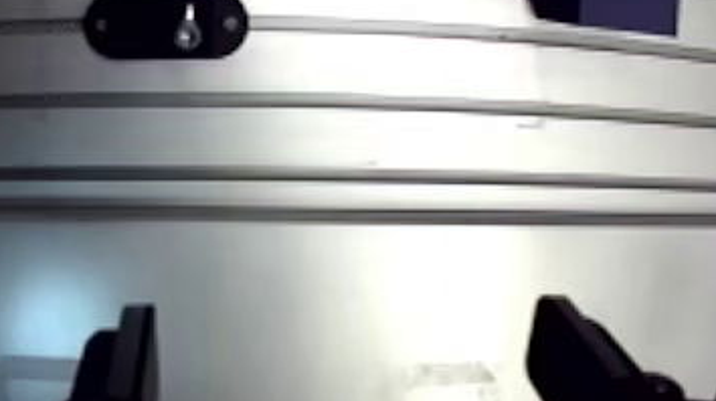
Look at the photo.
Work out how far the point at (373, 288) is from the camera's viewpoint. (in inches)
21.4 in
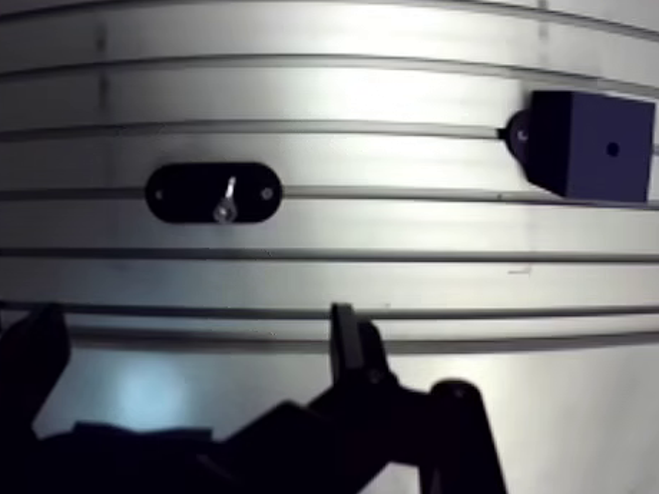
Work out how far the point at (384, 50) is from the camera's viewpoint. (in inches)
15.4 in
